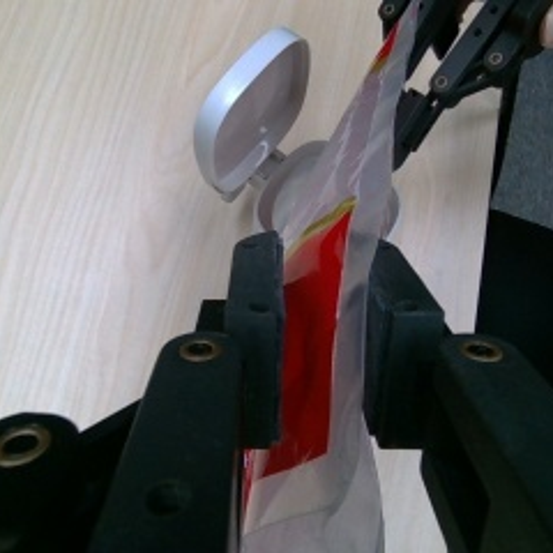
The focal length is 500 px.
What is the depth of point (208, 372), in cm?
7.1
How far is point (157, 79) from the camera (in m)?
0.408
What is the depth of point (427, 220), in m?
0.390
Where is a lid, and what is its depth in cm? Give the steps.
Location: (252, 104)
Edge pixels: (200, 171), (305, 43)
Size in the image = √((305 − 200)² + (171 − 43)²) = 166 px
Physical size ≈ 7.6 cm
Distance from the camera = focal length × physical size ÷ size in the image = 500 × 7.6 ÷ 166 = 22.9 cm
